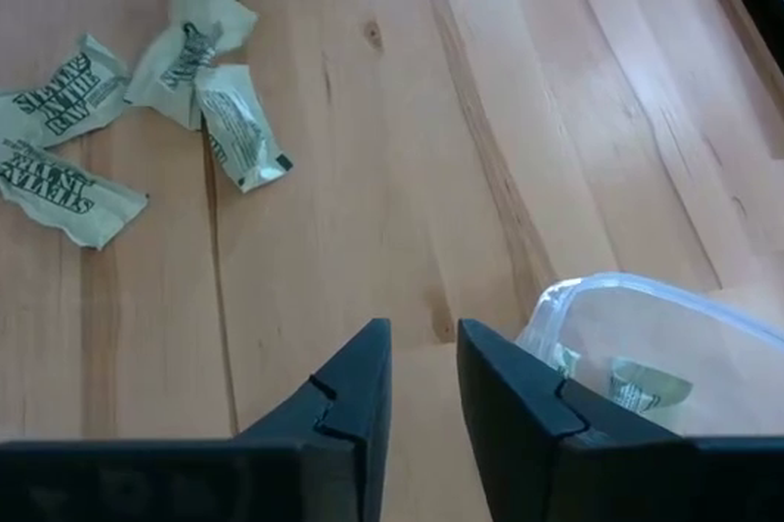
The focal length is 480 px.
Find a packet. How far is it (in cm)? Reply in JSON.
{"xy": [255, 162], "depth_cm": 18.5}
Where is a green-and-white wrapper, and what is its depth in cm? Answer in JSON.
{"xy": [75, 105], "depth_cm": 17.5}
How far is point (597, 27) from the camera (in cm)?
28.0
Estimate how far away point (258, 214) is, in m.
0.187
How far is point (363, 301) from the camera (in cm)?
18.5
